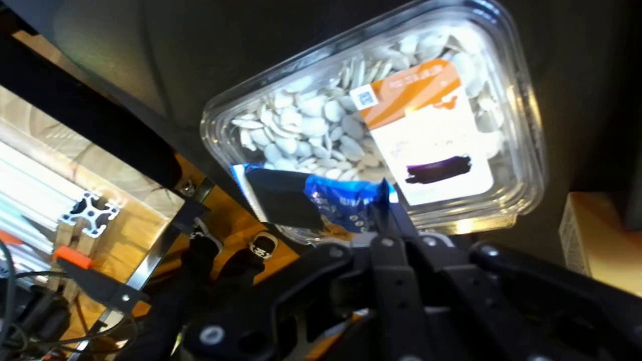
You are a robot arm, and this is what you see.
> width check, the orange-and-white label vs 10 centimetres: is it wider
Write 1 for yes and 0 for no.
0
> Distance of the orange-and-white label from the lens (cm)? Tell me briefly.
Close to 18.3 centimetres.
